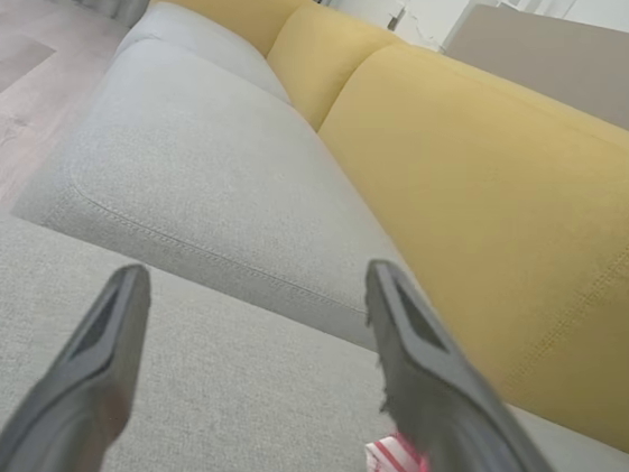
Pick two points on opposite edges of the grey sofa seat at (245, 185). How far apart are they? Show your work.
Actual span ≈ 50.3 cm
Endpoints: (80, 123), (390, 240)
Span in the image = √((390 − 80)² + (240 − 123)²) = 331 px
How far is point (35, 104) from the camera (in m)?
1.625
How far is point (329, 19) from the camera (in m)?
2.051
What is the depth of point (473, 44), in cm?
170.8
